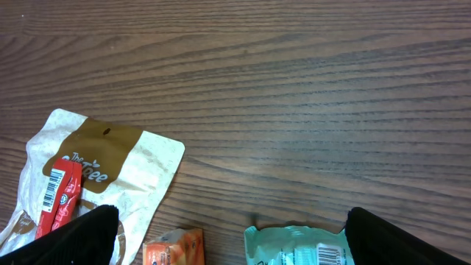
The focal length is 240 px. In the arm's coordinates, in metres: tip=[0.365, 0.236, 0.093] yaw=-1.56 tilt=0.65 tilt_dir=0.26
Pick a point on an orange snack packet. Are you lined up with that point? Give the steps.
Orange snack packet: pixel (175, 249)
Going straight down, the gripper lands at: (256, 199)
Gap right in the image ≈ -0.046 m
Gap up in the image ≈ -0.028 m
Image right, in the arm's axes = (cos(yaw), sin(yaw)) = (cos(-1.56), sin(-1.56)) = (0.011, -1.000)
Image up, in the arm's axes = (-sin(yaw), cos(yaw)) = (1.000, 0.011)
Move = gap right · image right + gap up · image up = -0.046 · (0.011, -1.000) + (-0.028) · (1.000, 0.011) = (-0.029, 0.046) m
Target = tip + move = (0.365, 0.236) + (-0.029, 0.046) = (0.336, 0.282) m
Length of the move = √((-0.029)² + 0.046²) = 0.054 m
Lined up (within 0.02 m)? 0.054 ≥ 0.02, so no
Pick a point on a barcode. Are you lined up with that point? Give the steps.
Barcode: pixel (57, 174)
Going straight down, the gripper lands at: (256, 199)
Gap right in the image ≈ -0.160 m
Gap up in the image ≈ 0.018 m
Image right, in the arm's axes = (cos(yaw), sin(yaw)) = (cos(-1.56), sin(-1.56)) = (0.011, -1.000)
Image up, in the arm's axes = (-sin(yaw), cos(yaw)) = (1.000, 0.011)
Move = gap right · image right + gap up · image up = -0.160 · (0.011, -1.000) + 0.018 · (1.000, 0.011) = (0.016, 0.160) m
Target = tip + move = (0.365, 0.236) + (0.016, 0.160) = (0.381, 0.396) m
Length of the move = √(0.016² + 0.160²) = 0.161 m
Lined up (within 0.02 m)? 0.161 ≥ 0.02, so no
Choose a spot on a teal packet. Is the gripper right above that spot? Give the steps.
Teal packet: pixel (293, 245)
Going straight down, the gripper lands at: (256, 199)
Gap right in the image ≈ 0.027 m
Gap up in the image ≈ -0.029 m
Image right, in the arm's axes = (cos(yaw), sin(yaw)) = (cos(-1.56), sin(-1.56)) = (0.011, -1.000)
Image up, in the arm's axes = (-sin(yaw), cos(yaw)) = (1.000, 0.011)
Move = gap right · image right + gap up · image up = 0.027 · (0.011, -1.000) + (-0.029) · (1.000, 0.011) = (-0.029, -0.027) m
Target = tip + move = (0.365, 0.236) + (-0.029, -0.027) = (0.336, 0.209) m
Length of the move = √((-0.029)² + (-0.027)²) = 0.040 m
Lined up (within 0.02 m)? 0.040 ≥ 0.02, so no
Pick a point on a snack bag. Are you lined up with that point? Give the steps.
Snack bag: pixel (128, 157)
Going straight down, the gripper lands at: (256, 199)
Gap right in the image ≈ -0.109 m
Gap up in the image ≈ 0.032 m
Image right, in the arm's axes = (cos(yaw), sin(yaw)) = (cos(-1.56), sin(-1.56)) = (0.011, -1.000)
Image up, in the arm's axes = (-sin(yaw), cos(yaw)) = (1.000, 0.011)
Move = gap right · image right + gap up · image up = -0.109 · (0.011, -1.000) + 0.032 · (1.000, 0.011) = (0.031, 0.109) m
Target = tip + move = (0.365, 0.236) + (0.031, 0.109) = (0.396, 0.345) m
Length of the move = √(0.031² + 0.109²) = 0.113 m
Lined up (within 0.02 m)? 0.113 ≥ 0.02, so no
